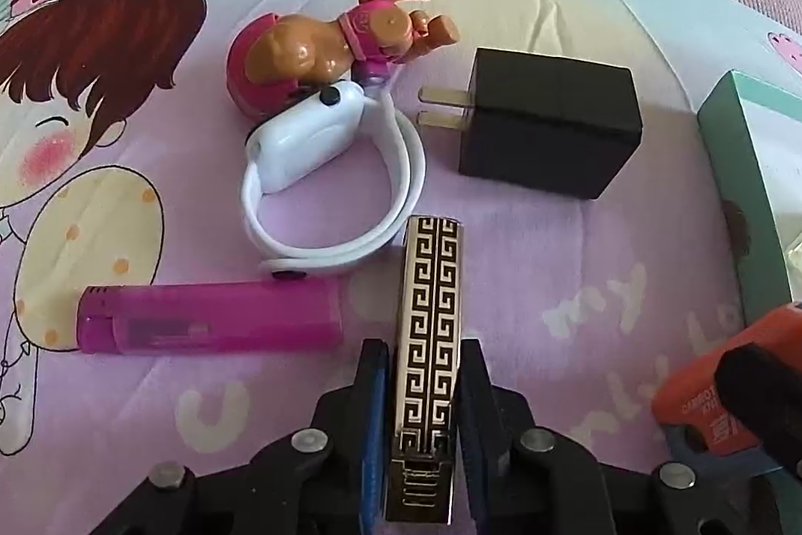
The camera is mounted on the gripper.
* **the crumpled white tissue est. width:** not in this picture
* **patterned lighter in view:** yes
